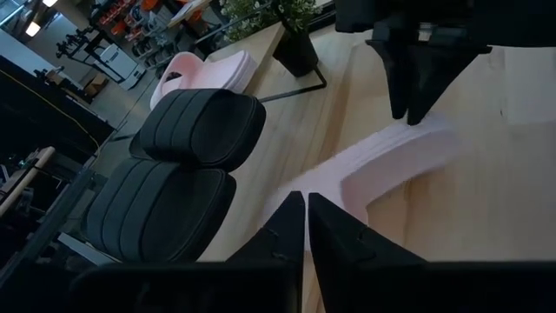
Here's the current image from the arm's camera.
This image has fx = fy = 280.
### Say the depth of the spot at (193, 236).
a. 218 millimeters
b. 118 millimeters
a

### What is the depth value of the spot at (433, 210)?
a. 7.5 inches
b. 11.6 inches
b

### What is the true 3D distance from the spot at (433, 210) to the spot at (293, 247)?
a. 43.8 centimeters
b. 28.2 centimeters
b

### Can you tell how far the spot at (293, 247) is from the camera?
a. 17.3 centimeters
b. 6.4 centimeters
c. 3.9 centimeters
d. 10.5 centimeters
b

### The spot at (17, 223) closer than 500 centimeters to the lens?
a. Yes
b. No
a

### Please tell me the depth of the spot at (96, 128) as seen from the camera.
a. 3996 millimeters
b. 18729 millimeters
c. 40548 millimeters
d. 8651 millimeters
a

